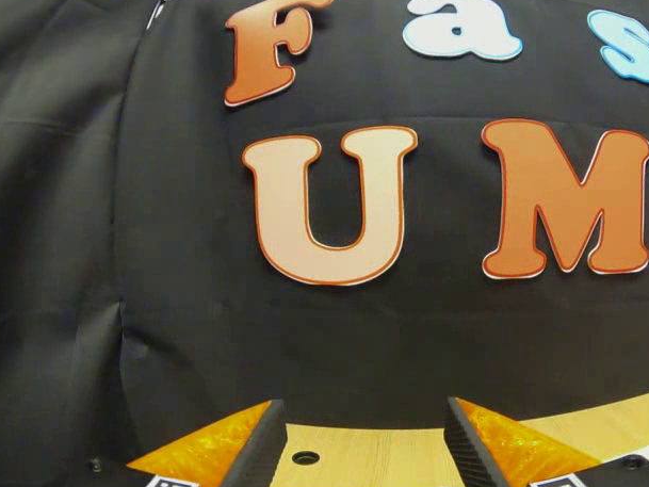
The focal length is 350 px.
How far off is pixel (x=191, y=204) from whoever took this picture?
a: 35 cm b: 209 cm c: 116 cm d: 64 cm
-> d: 64 cm
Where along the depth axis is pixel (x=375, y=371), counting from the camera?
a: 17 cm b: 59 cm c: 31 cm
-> b: 59 cm
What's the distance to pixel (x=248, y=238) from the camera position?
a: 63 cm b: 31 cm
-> a: 63 cm
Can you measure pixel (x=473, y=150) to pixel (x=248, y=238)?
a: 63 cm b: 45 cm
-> b: 45 cm
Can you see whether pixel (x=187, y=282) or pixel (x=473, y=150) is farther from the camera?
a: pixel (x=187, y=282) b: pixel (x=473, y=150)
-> a: pixel (x=187, y=282)
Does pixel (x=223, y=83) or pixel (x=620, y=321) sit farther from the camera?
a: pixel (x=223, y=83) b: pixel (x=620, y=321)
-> a: pixel (x=223, y=83)
